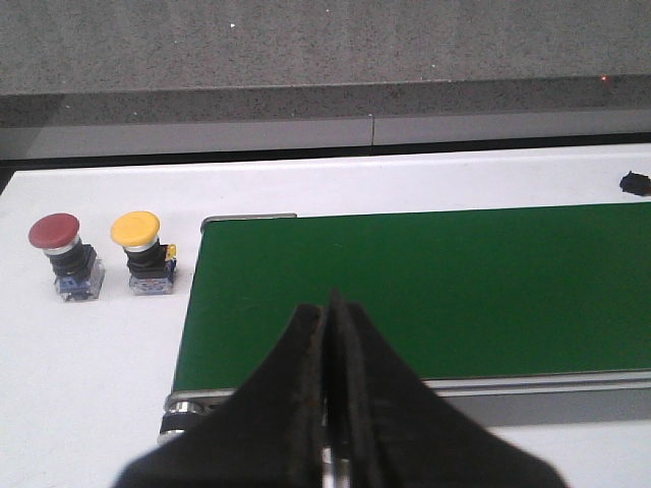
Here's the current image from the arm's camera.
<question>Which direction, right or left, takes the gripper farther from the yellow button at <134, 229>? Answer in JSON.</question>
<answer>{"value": "right"}</answer>
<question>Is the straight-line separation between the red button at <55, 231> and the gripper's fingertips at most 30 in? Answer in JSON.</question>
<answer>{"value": true}</answer>
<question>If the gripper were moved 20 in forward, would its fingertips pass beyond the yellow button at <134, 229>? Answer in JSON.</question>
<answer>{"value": true}</answer>
